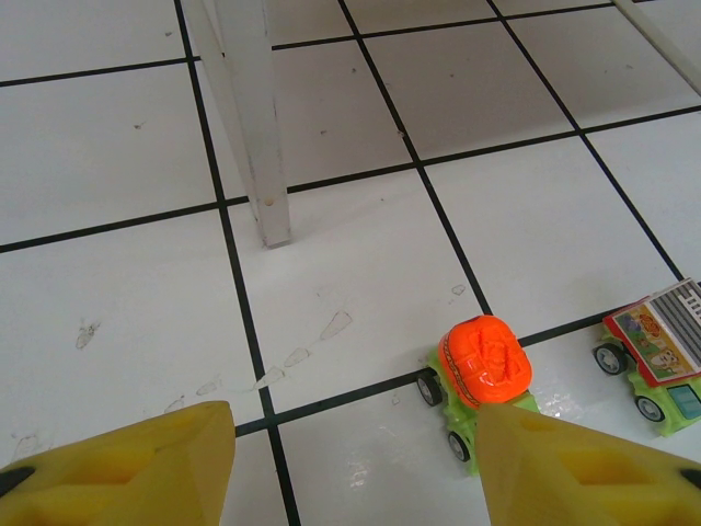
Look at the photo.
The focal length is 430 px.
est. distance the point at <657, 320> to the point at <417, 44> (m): 0.202
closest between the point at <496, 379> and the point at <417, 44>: point at <496, 379>
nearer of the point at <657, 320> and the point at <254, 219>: point at <657, 320>
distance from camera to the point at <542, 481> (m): 0.063
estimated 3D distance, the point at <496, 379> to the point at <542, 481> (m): 0.079
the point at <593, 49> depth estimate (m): 0.277
